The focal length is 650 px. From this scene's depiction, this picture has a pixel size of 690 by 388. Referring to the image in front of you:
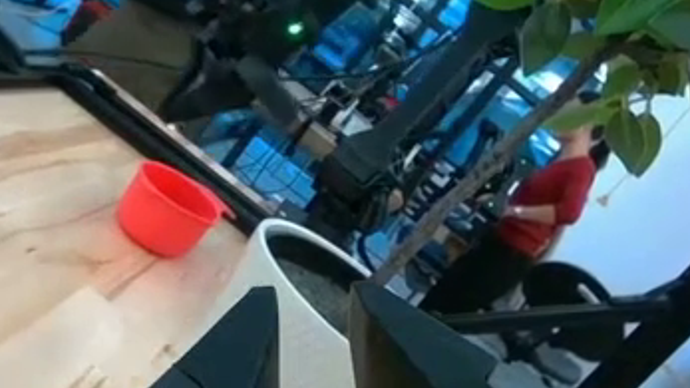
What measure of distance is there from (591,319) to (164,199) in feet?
1.779

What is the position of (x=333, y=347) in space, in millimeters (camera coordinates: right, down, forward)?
(-6, 67, 282)

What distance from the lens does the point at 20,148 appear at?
21.30 inches

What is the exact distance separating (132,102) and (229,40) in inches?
15.11

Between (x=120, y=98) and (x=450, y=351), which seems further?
(x=120, y=98)

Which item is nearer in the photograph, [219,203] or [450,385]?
[450,385]

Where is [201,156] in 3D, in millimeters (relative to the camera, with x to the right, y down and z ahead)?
(-191, -50, 834)

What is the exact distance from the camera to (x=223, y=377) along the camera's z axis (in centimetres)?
6.9

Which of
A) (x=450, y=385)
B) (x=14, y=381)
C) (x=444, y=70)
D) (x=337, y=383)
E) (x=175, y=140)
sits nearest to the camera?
(x=450, y=385)

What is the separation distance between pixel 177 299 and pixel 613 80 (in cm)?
34.8

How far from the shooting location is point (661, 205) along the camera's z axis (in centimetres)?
357.8

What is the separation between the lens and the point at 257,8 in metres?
0.517

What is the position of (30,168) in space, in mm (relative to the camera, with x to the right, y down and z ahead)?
(-270, -22, 521)

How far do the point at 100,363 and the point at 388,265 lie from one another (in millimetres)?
189

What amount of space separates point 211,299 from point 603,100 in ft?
1.157

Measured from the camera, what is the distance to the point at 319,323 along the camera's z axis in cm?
28.3

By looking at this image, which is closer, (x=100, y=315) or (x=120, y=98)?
(x=100, y=315)

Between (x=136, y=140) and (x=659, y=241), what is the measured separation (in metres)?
3.419

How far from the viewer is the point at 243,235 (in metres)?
0.754

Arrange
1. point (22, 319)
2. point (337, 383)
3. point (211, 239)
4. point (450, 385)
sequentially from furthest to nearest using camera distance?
point (211, 239)
point (22, 319)
point (337, 383)
point (450, 385)

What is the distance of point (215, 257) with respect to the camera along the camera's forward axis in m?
0.637

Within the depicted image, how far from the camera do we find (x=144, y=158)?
0.736 meters

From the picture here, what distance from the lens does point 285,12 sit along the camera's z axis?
1.720 ft
